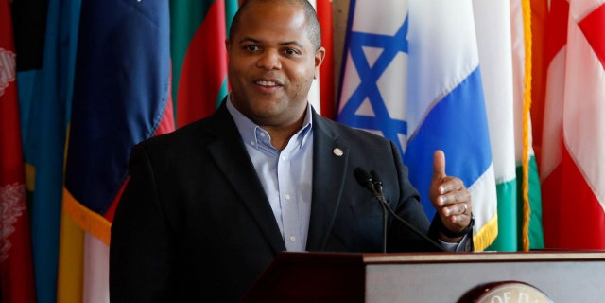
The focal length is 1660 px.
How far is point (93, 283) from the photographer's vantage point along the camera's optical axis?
16.9 ft

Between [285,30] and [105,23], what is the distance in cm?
128

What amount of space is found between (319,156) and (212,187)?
1.05ft

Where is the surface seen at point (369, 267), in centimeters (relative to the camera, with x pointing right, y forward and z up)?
(10, 239, -17)

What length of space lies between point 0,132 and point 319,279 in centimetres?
298

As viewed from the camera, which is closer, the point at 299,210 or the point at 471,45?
the point at 299,210

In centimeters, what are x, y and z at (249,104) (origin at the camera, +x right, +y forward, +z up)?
(-13, 403, 11)

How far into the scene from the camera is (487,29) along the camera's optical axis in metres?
6.43

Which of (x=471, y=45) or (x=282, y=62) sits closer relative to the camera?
(x=282, y=62)

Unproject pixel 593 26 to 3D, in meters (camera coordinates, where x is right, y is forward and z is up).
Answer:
(1.14, 6.54, 0.49)

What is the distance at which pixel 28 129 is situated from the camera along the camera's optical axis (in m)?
5.63

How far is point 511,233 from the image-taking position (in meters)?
6.29

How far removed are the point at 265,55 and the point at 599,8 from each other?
9.41 feet

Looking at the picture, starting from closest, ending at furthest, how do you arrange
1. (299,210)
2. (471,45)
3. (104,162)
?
(299,210)
(104,162)
(471,45)

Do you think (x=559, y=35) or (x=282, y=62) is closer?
(x=282, y=62)

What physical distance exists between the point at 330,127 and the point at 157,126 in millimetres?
1198

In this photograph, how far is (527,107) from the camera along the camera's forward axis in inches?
258

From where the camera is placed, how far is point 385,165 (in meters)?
4.14

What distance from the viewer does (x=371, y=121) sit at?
6.10m

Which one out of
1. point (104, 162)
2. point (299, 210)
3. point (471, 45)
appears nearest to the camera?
point (299, 210)

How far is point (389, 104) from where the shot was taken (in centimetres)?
610

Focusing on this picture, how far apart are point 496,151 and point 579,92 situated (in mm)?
459

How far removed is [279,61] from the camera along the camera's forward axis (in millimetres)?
4020
